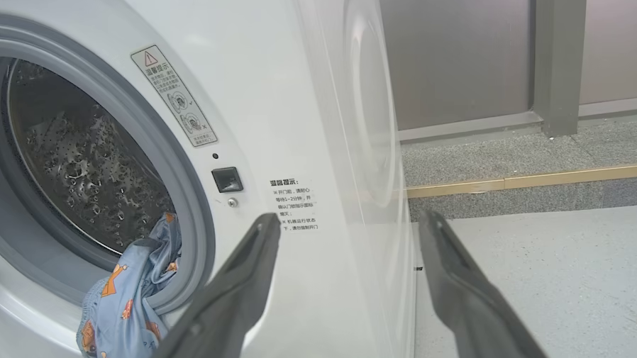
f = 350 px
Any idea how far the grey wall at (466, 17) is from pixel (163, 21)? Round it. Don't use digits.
one hundred one centimetres
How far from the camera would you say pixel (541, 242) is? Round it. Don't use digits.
eighty centimetres
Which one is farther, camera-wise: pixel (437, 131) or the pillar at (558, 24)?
pixel (437, 131)
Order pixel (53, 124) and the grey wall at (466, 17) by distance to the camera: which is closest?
pixel (53, 124)
